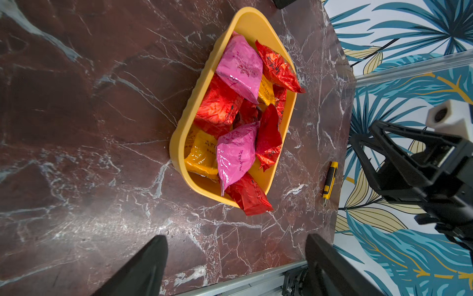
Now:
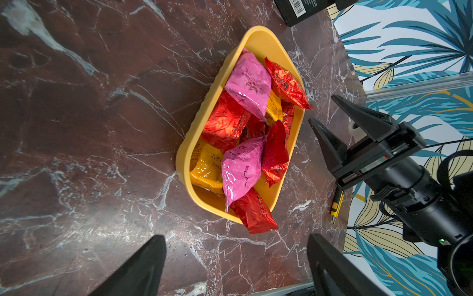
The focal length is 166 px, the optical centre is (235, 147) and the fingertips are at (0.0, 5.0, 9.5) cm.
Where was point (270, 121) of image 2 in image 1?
[262, 106]
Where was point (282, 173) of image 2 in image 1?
[276, 157]
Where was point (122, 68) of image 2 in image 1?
[107, 54]
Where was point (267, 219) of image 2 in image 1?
[263, 201]
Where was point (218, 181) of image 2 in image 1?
[213, 167]
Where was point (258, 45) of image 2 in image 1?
[248, 27]
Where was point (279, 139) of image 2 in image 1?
[272, 124]
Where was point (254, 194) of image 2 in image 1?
[248, 179]
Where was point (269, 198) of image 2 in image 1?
[264, 182]
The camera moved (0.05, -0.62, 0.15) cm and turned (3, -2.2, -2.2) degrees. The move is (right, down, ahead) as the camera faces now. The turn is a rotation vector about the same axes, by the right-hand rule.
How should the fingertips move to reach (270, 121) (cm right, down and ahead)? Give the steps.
In image 1: (262, 106)
Lens distortion: small
With the camera's turn undone = (262, 106) rotated by (-3, 2.2, 2.2) degrees = (270, 116)
Disparity in y = 116 - 121 = -5 px, too small to triangulate
Depth ≈ 25.2 cm
Right of the camera ≈ 5.3 cm
Down from the camera ≈ -3.7 cm
Offset = (right, down, depth) - fingertips = (5.3, -3.7, 25.2) - (0.0, 5.0, 9.5) = (5.3, -8.7, 15.7) cm
Would the fingertips close on that exact spot? no
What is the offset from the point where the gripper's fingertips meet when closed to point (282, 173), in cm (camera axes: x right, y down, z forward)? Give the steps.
In image 1: (276, 157)
Lens distortion: small
With the camera's turn undone = (276, 157) rotated by (-3, 2.2, 2.2) degrees = (282, 168)
Disparity in y = 168 - 173 = -5 px, too small to triangulate
Depth ≈ 22.5 cm
Right of the camera ≈ 6.4 cm
Down from the camera ≈ 3.3 cm
Offset = (right, down, depth) - fingertips = (6.4, 3.3, 22.5) - (0.0, 5.0, 9.5) = (6.4, -1.7, 13.0) cm
Would the fingertips close on that exact spot? no
